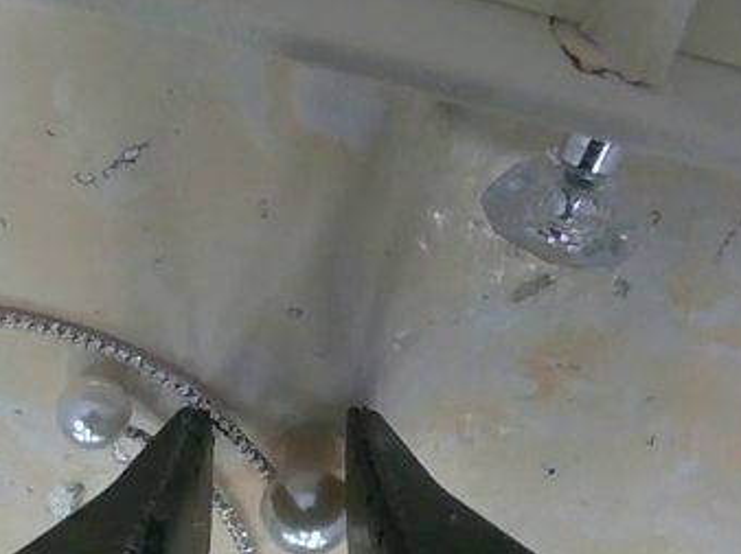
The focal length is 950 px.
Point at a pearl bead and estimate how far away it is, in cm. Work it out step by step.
Position in the image: (95, 404)
Endpoints: (66, 390), (119, 434)
Size in pixels = √((119 − 66)² + (434 − 390)²) = 69 px
True size ≈ 1.2 cm
Depth = focal length × true size / size in pixels = 950 × 1.2 / 69 = 16.5 cm
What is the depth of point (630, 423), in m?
0.152
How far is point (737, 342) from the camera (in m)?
0.144
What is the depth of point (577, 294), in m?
0.140
